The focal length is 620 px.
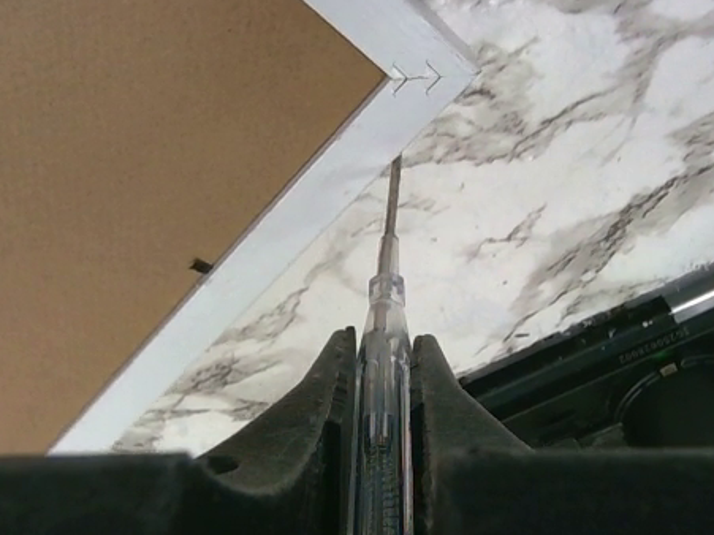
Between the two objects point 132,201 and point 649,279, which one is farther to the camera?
point 649,279

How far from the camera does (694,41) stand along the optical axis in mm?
192

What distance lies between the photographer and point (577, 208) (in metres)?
0.229

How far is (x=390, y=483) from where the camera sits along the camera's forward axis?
108 millimetres

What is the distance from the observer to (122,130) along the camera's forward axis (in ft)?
0.638

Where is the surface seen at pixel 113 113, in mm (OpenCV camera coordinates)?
(-72, -46, 191)

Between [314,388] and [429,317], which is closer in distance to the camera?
[314,388]

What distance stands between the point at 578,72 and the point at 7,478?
20.0cm

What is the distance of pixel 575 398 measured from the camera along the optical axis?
28.5cm

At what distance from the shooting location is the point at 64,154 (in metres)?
0.199

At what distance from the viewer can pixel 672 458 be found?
32 millimetres

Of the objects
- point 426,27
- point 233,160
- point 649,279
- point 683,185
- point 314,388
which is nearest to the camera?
point 314,388

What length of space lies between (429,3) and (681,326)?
186mm

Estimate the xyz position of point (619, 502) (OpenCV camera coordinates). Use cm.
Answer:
(1.4, 1.2, 3.1)

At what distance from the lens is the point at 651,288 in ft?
0.840

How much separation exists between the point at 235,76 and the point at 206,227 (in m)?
0.055

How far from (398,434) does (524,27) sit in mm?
136

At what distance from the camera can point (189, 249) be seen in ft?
0.730

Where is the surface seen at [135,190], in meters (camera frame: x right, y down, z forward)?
(-0.071, -0.025, 0.208)

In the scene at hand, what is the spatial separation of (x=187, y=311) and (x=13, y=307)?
0.062 m

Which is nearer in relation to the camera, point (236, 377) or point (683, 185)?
point (683, 185)

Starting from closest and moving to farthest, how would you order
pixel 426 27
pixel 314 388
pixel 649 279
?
1. pixel 314 388
2. pixel 426 27
3. pixel 649 279

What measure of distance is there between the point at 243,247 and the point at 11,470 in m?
0.188
